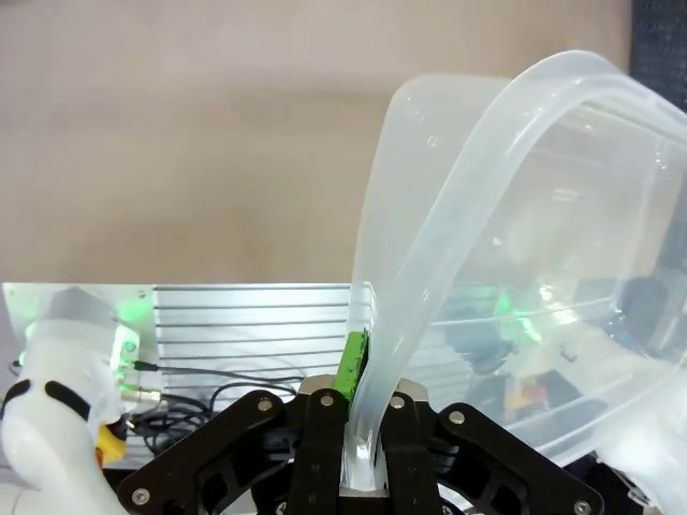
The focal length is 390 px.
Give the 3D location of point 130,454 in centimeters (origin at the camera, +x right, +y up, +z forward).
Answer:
(-38.9, -34.9, 57.5)

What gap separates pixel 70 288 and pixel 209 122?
32.8 cm

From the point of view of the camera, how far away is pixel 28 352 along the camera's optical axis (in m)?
0.35

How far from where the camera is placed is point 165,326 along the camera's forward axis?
1.692 ft

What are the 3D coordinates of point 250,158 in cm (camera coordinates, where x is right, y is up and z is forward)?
(-8.1, 9.1, 32.4)

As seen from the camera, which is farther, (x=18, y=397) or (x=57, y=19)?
(x=18, y=397)

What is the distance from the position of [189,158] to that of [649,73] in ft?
1.91

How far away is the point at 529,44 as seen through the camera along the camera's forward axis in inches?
13.91

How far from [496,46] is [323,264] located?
0.971ft

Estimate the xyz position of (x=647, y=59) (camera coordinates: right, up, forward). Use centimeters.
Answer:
(42.1, 28.2, 36.3)

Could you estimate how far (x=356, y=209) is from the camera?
0.38 meters

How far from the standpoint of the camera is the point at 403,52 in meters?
0.32

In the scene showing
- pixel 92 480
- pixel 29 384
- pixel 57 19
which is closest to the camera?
pixel 57 19

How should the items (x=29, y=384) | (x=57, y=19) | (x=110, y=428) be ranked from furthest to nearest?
(x=110, y=428), (x=29, y=384), (x=57, y=19)

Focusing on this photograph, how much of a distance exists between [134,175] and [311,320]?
1.188 ft

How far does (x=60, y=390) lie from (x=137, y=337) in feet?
0.61

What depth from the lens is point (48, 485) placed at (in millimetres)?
224

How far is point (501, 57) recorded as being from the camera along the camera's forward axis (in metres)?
0.35

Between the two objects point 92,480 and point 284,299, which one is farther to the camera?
point 284,299

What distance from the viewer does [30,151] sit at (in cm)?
25.2

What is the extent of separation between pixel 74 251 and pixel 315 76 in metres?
0.27

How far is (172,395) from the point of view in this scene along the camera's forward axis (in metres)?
0.51

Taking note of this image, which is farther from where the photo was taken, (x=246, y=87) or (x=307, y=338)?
(x=307, y=338)
